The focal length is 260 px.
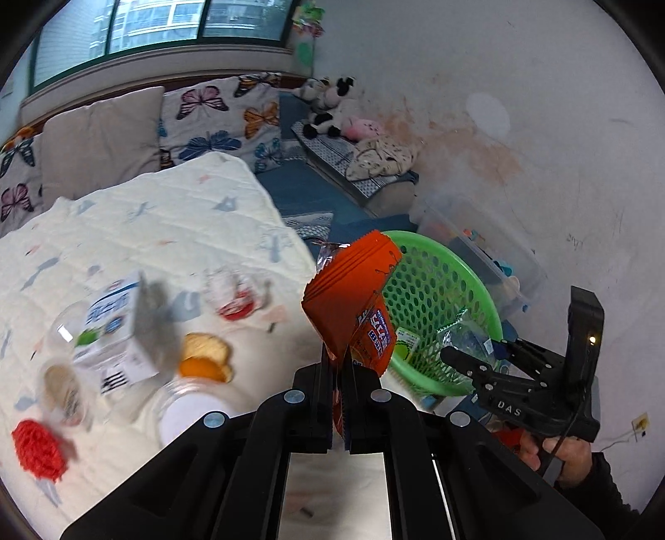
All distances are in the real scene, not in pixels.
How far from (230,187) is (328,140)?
873 millimetres

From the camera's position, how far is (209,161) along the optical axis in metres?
0.428

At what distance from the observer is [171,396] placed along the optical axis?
0.576 feet

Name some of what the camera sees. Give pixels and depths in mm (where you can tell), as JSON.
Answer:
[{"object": "quilted bed", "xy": [158, 233], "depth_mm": 291}, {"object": "orange-red snack bag", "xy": [353, 295], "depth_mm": 108}, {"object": "white-and-blue carton", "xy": [121, 328], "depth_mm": 129}, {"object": "red net ball", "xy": [40, 451]}, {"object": "crumpled white-and-red scrap", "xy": [233, 297], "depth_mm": 213}]

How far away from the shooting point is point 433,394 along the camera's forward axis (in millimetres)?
254

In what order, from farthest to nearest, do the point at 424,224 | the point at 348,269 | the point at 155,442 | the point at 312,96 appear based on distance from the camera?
the point at 312,96 > the point at 424,224 > the point at 155,442 > the point at 348,269

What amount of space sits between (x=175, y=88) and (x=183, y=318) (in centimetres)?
106.9

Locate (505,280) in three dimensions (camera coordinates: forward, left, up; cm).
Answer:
(55.4, -45.2, 0.6)

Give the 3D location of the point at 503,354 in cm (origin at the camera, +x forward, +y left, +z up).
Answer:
(22.0, -18.2, -7.7)

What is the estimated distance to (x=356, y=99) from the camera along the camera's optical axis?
1.010 meters

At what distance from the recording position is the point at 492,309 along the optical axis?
0.370 metres

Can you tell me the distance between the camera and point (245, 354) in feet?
0.730

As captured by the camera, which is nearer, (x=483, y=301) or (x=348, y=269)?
(x=348, y=269)

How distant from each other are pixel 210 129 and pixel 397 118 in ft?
2.685

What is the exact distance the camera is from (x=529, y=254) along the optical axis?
70.6 cm

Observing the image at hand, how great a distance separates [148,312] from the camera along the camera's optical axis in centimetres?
17.9

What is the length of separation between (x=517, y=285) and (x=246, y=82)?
1.280 m

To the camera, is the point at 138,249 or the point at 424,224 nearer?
the point at 138,249
